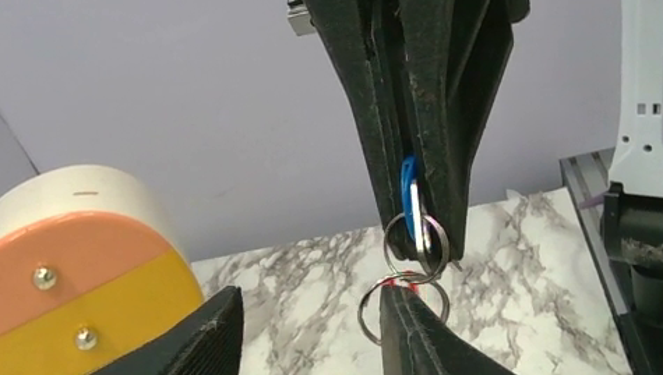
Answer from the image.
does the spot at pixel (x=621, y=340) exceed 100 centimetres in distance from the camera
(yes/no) No.
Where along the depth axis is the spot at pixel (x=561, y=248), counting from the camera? 66.8 centimetres.
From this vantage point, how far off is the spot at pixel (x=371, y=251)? 78.7 centimetres.
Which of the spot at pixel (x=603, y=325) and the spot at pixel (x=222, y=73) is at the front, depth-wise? The spot at pixel (x=603, y=325).
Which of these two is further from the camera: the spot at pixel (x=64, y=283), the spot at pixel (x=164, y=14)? The spot at pixel (x=164, y=14).
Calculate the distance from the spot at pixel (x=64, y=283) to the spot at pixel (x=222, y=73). 36.5 centimetres.
